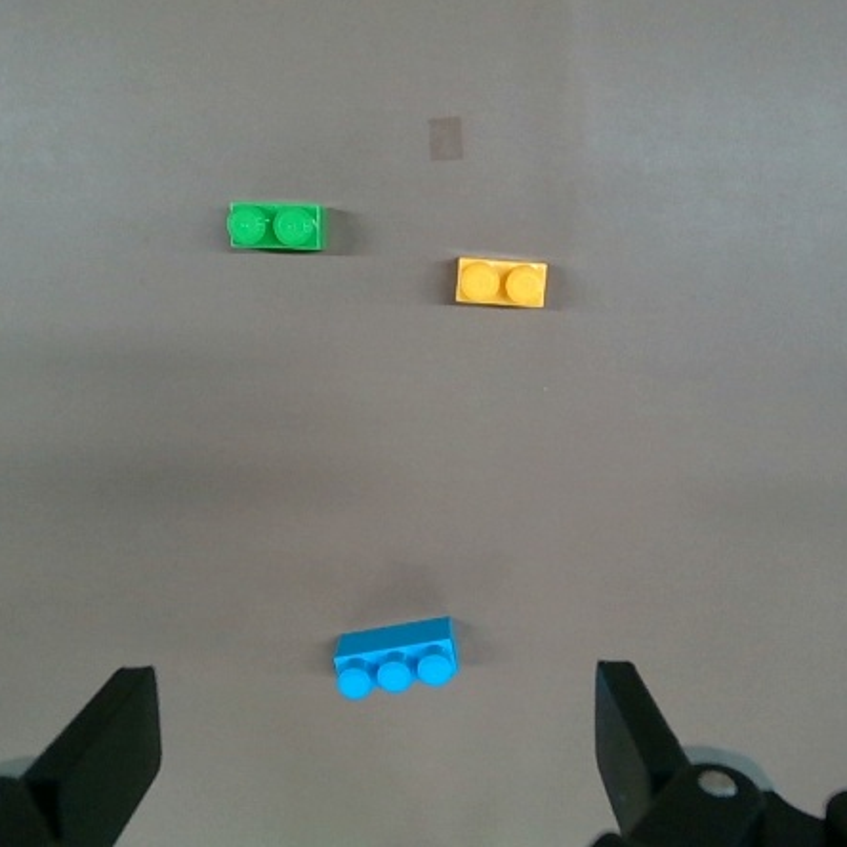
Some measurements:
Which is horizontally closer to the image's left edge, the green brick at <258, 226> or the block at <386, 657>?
the green brick
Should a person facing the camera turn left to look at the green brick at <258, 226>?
no
